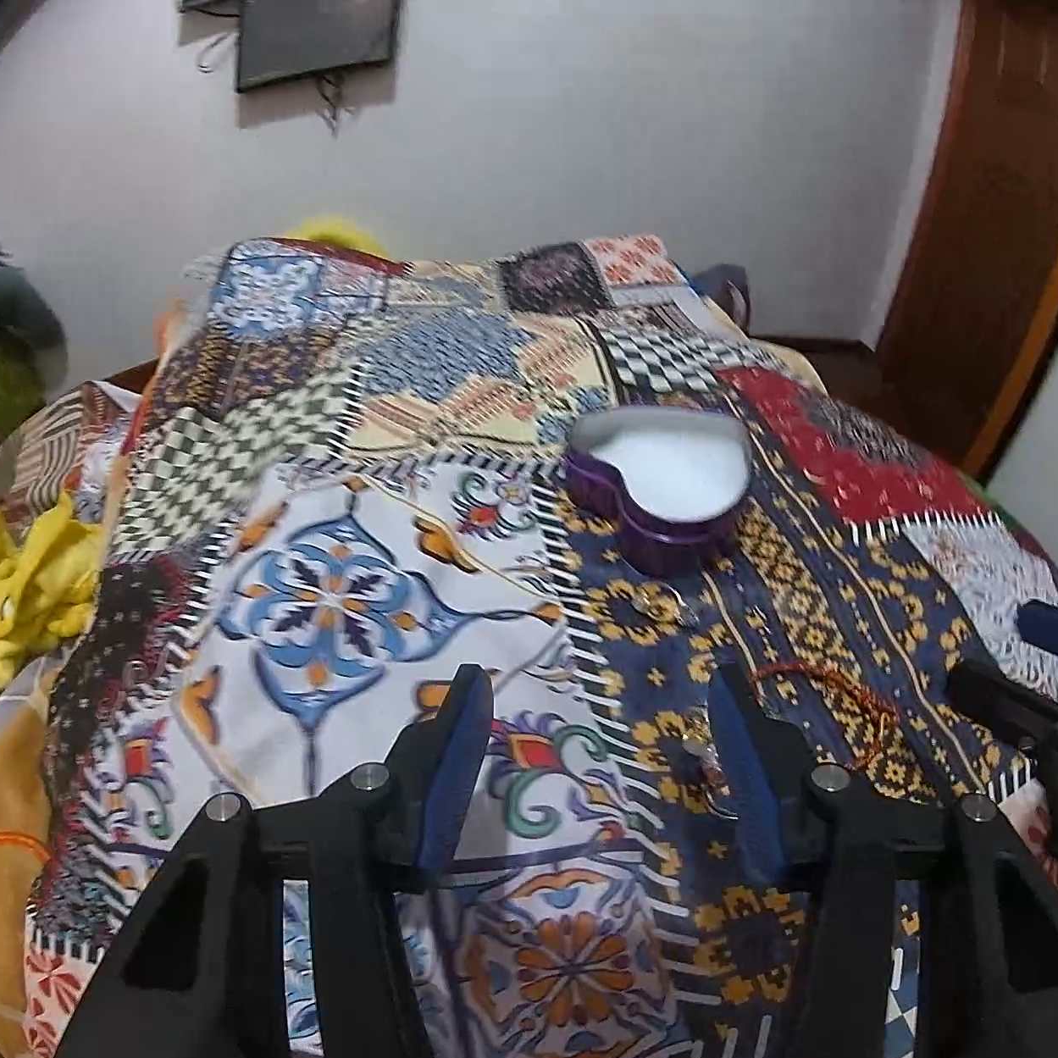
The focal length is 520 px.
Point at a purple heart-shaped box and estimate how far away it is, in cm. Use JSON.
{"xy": [663, 472], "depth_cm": 26.0}
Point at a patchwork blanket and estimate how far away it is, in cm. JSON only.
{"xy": [343, 514], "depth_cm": 22.1}
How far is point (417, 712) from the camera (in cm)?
15.0
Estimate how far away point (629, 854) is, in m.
0.131
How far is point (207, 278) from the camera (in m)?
0.431
